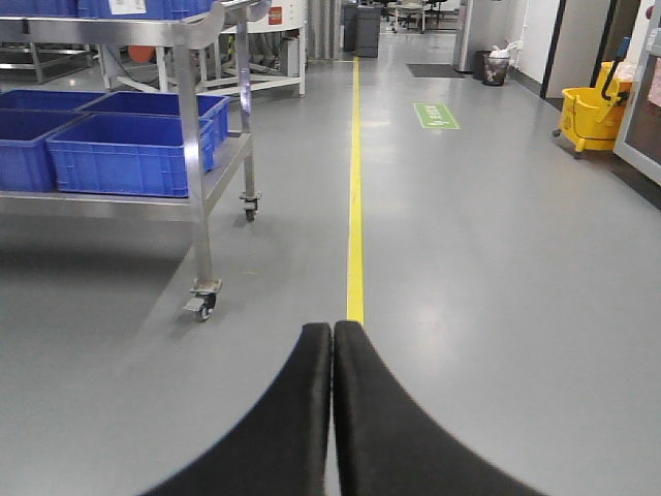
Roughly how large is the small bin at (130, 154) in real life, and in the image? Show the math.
True size ≈ 40.1 cm
Edge pixels: (50, 151), (183, 157)
Size in the image = √((183 - 50)² + (157 - 151)²) = 133 px
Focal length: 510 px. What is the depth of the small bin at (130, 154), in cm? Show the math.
Depth = focal length · true size / size in the image = 510 · 40.1 / 133 = 153.8 cm
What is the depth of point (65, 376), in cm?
141.7
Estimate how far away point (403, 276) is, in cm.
192.8
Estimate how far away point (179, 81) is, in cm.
133.8
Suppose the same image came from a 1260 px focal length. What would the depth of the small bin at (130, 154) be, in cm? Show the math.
Depth = focal length · true size / size in the image = 1260 · 40.1 / 133 = 379.9 cm
